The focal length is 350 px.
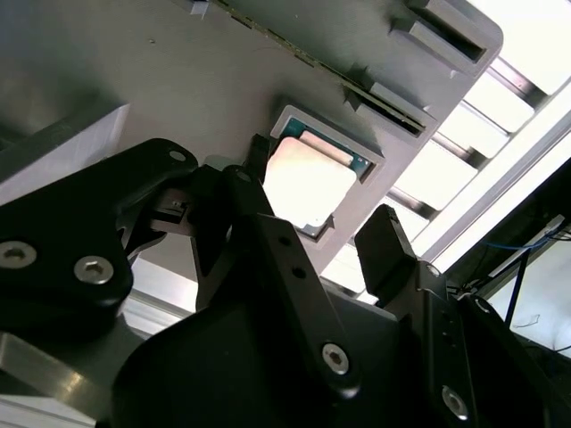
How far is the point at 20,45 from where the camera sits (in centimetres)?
16.1

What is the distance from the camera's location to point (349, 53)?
160 millimetres

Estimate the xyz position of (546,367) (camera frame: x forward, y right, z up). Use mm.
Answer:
(1483, 1112, -662)

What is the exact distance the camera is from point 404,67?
16.2 centimetres

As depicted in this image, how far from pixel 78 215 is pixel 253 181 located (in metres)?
0.054

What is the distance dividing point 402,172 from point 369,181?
24 millimetres

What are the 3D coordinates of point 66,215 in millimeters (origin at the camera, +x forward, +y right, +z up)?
(73, -46, -1)

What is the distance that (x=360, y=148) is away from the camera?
0.173m

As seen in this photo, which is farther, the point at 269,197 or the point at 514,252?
the point at 514,252

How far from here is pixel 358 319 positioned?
3.36 inches

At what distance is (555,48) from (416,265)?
13.4 cm

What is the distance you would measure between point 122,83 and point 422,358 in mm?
170

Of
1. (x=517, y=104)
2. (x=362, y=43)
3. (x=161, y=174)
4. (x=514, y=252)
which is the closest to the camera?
(x=161, y=174)

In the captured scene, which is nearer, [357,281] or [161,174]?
[161,174]

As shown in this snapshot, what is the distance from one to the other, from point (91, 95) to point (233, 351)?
0.161 m

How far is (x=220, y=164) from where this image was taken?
12.5cm

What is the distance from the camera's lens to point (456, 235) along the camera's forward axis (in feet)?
0.726

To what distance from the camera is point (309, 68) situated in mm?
164

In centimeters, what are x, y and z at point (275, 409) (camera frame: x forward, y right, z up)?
(5.8, -0.2, -3.3)

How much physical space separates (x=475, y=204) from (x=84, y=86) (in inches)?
8.75

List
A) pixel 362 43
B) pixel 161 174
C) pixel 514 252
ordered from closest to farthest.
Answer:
pixel 161 174 → pixel 362 43 → pixel 514 252

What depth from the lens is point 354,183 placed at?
19.4 centimetres
